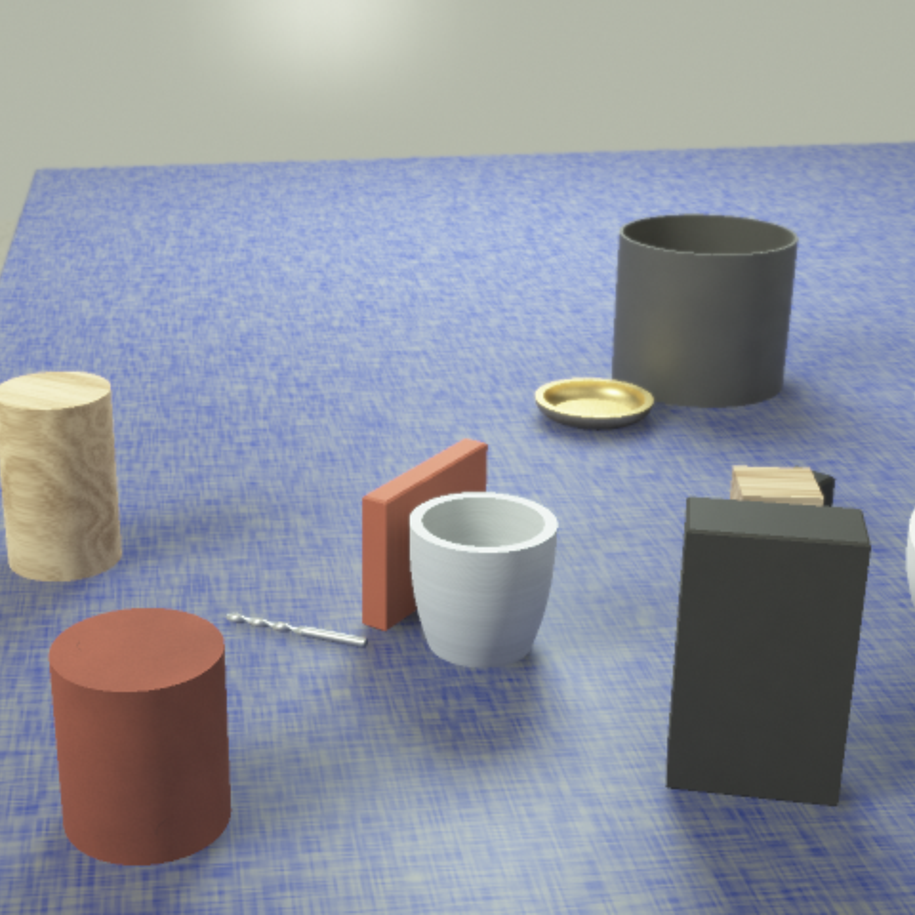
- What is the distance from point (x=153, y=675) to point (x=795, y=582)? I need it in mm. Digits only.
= 165
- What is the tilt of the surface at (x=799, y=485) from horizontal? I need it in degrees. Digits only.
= 0
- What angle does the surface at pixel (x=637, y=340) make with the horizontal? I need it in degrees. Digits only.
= 90
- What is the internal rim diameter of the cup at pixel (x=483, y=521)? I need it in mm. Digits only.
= 39
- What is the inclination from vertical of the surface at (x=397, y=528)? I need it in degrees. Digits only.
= 0
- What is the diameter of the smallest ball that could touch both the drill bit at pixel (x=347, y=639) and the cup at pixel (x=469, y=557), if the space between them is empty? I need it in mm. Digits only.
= 18
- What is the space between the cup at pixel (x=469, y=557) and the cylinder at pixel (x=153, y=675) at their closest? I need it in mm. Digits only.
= 91
